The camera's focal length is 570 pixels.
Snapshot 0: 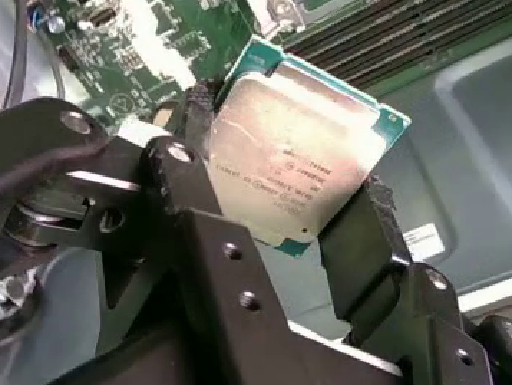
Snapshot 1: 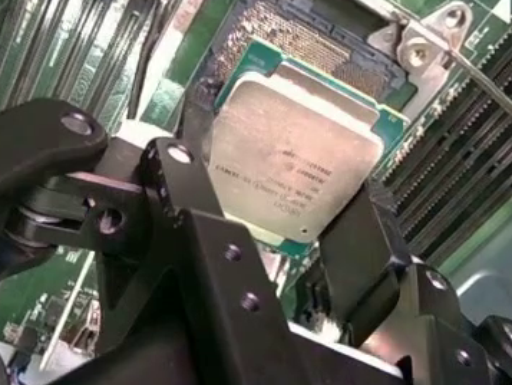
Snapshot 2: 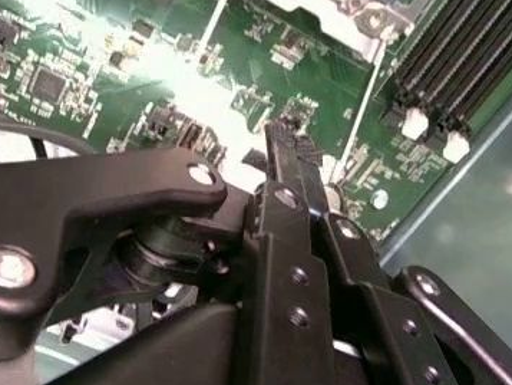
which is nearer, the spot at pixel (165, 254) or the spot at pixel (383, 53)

spot at pixel (165, 254)

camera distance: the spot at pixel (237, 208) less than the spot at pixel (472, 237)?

yep

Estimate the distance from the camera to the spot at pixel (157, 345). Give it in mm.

77

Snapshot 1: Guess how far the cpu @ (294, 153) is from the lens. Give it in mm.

145

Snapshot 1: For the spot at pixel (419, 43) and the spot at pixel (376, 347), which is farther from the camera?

spot at pixel (419, 43)

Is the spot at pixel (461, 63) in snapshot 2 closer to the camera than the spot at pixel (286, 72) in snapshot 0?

nope

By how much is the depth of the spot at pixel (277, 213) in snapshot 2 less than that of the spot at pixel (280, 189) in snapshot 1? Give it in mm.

31

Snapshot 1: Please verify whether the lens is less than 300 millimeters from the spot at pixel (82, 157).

yep

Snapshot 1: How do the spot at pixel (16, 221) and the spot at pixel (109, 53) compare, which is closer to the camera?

spot at pixel (16, 221)

